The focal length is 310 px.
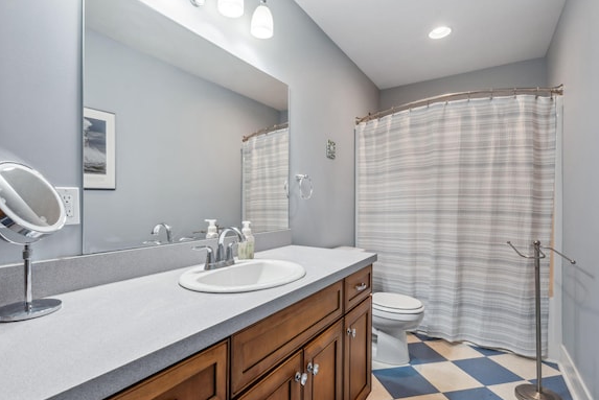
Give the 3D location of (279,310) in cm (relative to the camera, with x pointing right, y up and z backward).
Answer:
(-6, -32, -88)

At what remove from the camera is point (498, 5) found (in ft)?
6.95

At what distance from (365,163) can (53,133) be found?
235 centimetres

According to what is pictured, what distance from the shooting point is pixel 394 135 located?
267 cm

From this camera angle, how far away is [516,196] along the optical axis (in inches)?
86.8

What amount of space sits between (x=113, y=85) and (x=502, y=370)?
104 inches

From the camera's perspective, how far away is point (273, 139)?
186cm

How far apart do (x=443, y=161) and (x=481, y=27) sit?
1020 mm

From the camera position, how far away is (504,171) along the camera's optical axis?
88.2 inches

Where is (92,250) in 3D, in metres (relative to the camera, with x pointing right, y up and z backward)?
(-0.68, -0.17, -0.99)

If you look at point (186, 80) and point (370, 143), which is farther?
point (370, 143)

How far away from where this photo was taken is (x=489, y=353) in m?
2.23

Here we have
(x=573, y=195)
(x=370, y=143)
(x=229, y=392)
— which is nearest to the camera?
(x=229, y=392)

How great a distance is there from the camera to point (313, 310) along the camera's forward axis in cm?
106

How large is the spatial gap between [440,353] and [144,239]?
2.15 m

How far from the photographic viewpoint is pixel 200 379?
652mm

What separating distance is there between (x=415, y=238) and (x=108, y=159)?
2.25 meters

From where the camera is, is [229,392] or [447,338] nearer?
[229,392]

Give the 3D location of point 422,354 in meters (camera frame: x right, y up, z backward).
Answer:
(0.88, -1.11, -2.22)

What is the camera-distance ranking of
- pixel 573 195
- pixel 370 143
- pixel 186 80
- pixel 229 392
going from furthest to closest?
pixel 370 143
pixel 573 195
pixel 186 80
pixel 229 392

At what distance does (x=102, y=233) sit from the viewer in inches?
40.5

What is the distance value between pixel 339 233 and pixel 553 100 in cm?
175

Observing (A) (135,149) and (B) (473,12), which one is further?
(B) (473,12)
